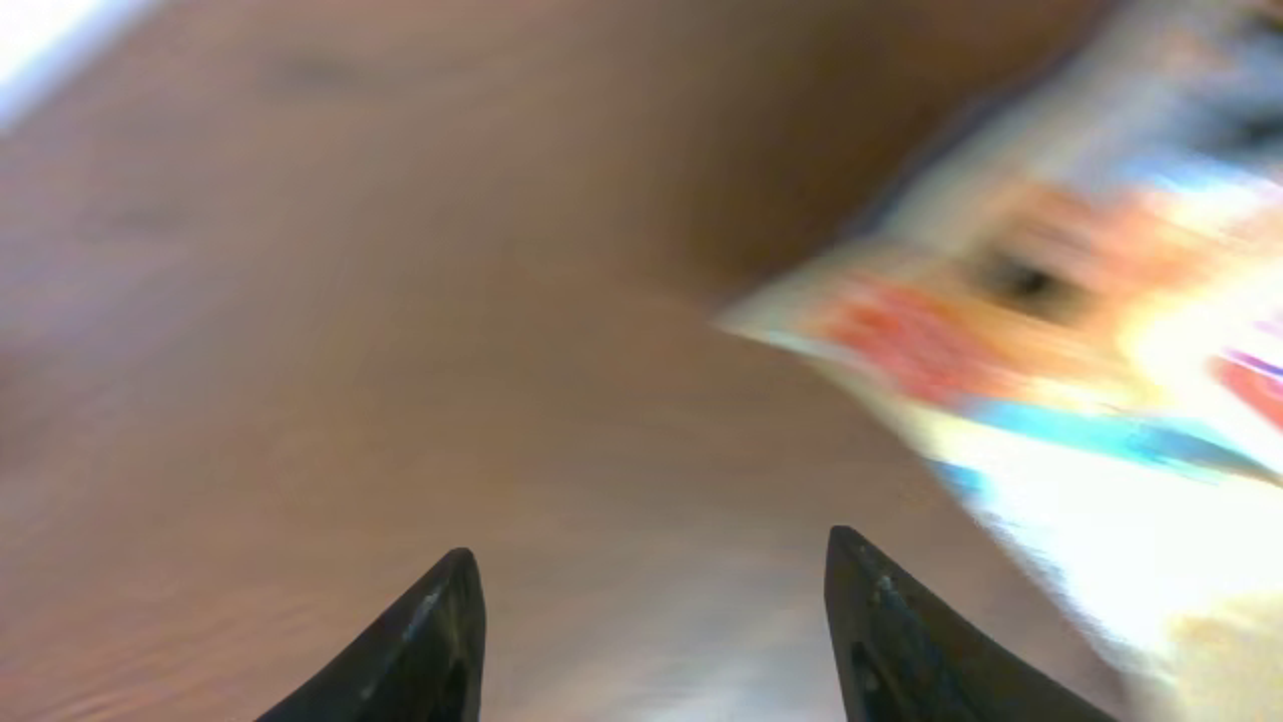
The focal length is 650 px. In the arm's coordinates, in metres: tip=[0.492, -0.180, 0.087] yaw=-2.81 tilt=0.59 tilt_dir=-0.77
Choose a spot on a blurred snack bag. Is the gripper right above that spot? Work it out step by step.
Blurred snack bag: pixel (1085, 362)
Spot straight below the gripper: (735, 509)
Offset right in the picture ≈ 0.089 m
Offset up in the picture ≈ 0.041 m
Picture right, in the arm's axes = (cos(yaw), sin(yaw)) = (cos(-2.81), sin(-2.81)) = (-0.946, -0.326)
Picture up, in the arm's axes = (-sin(yaw), cos(yaw)) = (0.326, -0.946)
Move = offset right × picture right + offset up × picture up = 0.089 × (-0.946, -0.326) + 0.041 × (0.326, -0.946) = (-0.071, -0.068) m
New position = tip + move = (0.492, -0.180) + (-0.071, -0.068) = (0.421, -0.248) m
Length of the move = √((-0.071)² + (-0.068)²) = 0.098 m
Lined up (within 0.02 m)? 0.098 ≥ 0.02, so no
